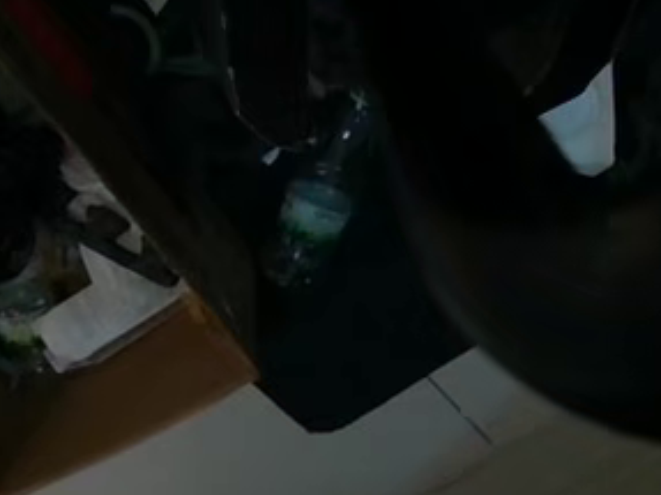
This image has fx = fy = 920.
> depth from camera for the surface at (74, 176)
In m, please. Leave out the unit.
0.649
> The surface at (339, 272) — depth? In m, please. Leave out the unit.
0.804
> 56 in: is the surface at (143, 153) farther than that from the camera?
no
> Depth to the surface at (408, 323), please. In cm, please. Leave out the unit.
84.5
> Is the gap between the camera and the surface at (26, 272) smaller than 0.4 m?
no
